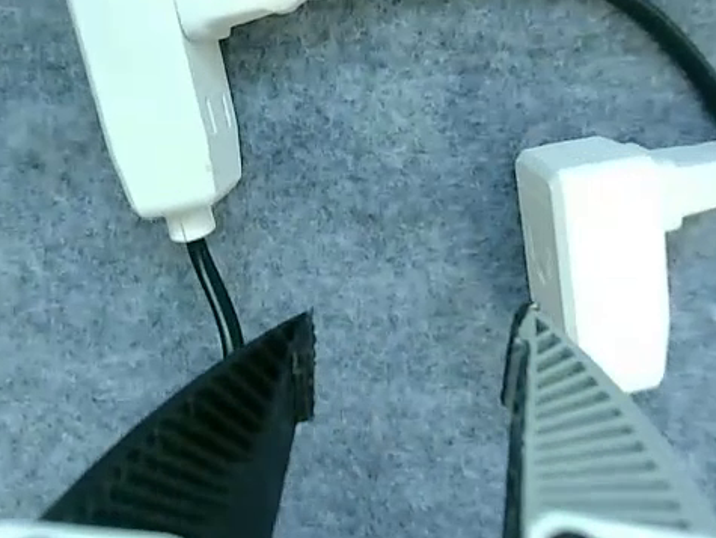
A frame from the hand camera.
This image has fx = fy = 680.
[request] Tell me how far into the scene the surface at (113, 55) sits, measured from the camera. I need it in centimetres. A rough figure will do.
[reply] approx. 13 cm
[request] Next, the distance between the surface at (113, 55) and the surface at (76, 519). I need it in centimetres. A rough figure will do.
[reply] approx. 9 cm
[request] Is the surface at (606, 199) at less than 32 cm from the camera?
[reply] yep
